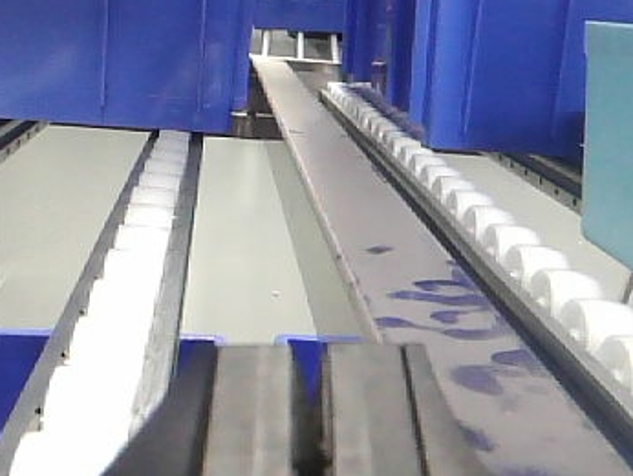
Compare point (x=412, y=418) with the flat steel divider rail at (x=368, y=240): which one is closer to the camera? point (x=412, y=418)
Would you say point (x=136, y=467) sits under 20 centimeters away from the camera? yes
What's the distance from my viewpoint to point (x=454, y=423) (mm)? roughly 96 millimeters
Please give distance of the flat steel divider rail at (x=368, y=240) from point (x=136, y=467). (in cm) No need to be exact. roughly 31 centimeters
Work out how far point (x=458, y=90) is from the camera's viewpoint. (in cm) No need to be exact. roughly 63 centimeters
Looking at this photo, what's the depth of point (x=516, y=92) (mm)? roughly 638 millimeters
